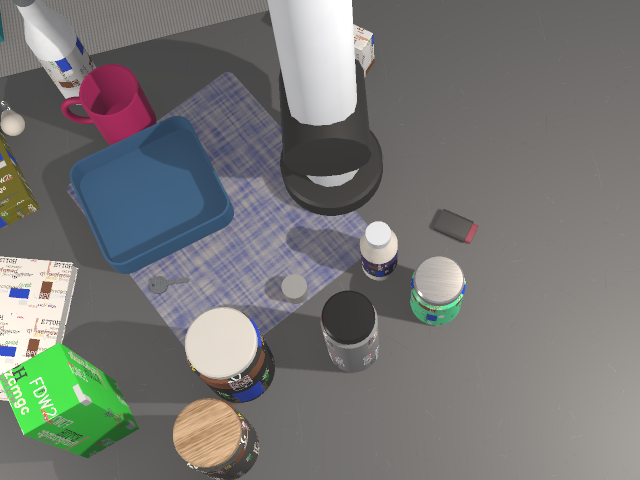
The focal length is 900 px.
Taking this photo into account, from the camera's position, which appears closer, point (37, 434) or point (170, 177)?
point (37, 434)

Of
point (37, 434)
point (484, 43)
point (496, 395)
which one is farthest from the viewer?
point (484, 43)

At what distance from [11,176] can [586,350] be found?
0.774 m

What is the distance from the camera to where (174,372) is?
1.133 meters

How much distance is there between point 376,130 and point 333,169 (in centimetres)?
17.4

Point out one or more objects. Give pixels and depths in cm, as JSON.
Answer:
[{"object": "box", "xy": [67, 402], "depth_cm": 91.9}]

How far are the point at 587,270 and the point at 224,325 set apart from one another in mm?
467

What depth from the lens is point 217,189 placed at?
121.1cm

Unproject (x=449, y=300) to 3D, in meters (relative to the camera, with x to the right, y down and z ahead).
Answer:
(0.149, 0.070, 1.039)

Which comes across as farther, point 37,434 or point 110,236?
point 110,236

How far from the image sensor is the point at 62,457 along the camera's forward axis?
1.107 metres

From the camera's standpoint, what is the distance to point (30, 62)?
95.40 inches

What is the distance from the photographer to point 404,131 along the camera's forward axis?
4.012 feet

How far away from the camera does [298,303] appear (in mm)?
1149

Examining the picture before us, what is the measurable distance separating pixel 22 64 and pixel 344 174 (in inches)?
61.99

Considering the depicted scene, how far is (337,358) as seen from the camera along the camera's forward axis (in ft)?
3.473

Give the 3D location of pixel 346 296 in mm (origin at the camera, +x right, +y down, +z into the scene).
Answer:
(29, 62, 990)

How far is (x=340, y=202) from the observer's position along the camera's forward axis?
115.6 centimetres
